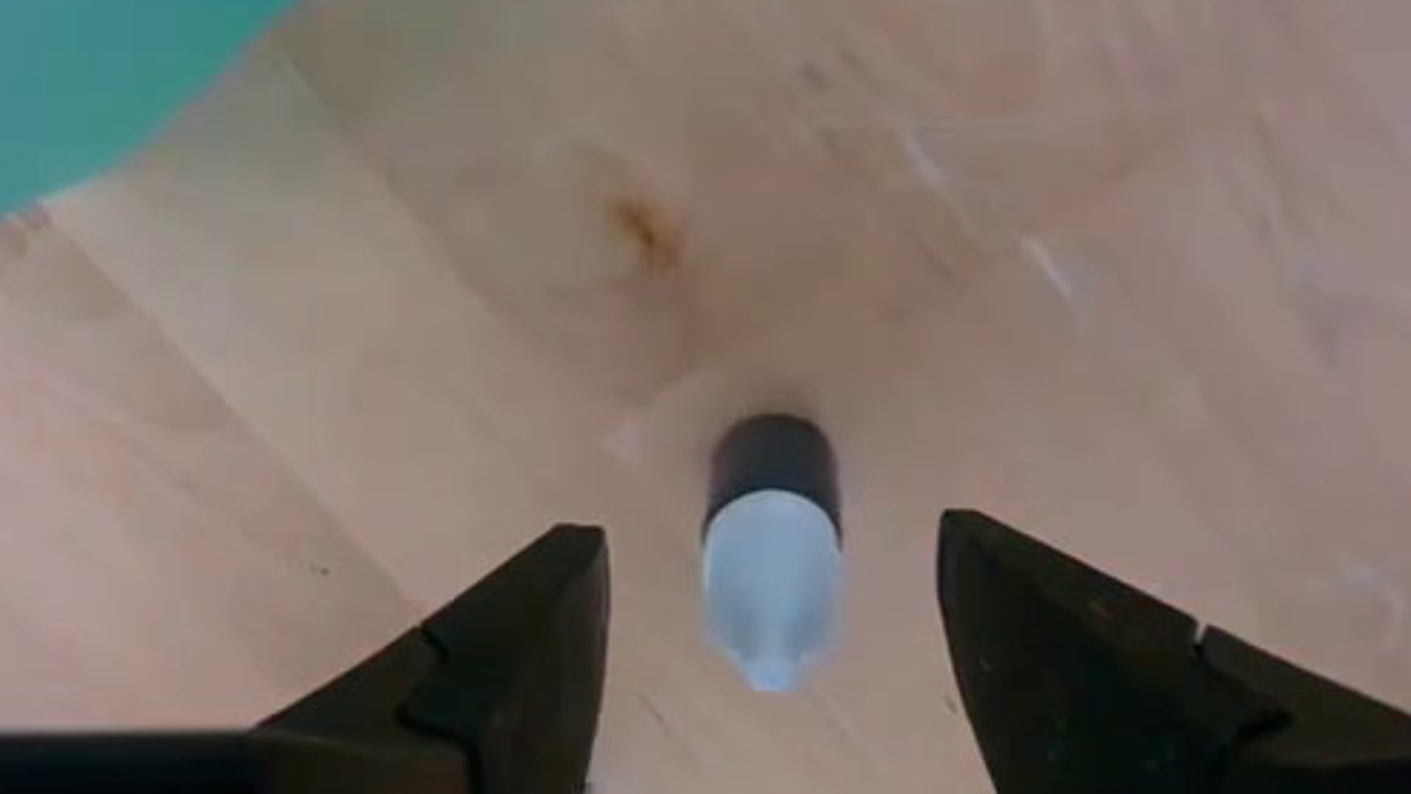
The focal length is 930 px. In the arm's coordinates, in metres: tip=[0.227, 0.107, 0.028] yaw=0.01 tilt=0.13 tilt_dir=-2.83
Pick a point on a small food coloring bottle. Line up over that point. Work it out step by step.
Small food coloring bottle: at (769, 555)
Going straight down, the gripper lands at: (781, 510)
Gap right in the picture ≈ -0.001 m
Gap up in the picture ≈ -0.004 m
Picture right, in the arm's axes = (cos(yaw), sin(yaw)) = (cos(0.01), sin(0.01)) = (1.000, 0.010)
Picture up, in the arm's axes = (-sin(yaw), cos(yaw)) = (-0.010, 1.000)
Move = gap right * picture right + gap up * picture up = -0.001 * (1.000, 0.010) + (-0.004) * (-0.010, 1.000) = (-0.001, -0.004) m
Target = tip + move = (0.227, 0.107) + (-0.001, -0.004) = (0.226, 0.103) m
Distance to move = sqrt((-0.001)^2 + (-0.004)^2) = 0.004 m
Lined up to begin with (within 0.02 m)? 0.004 < 0.02, so yes
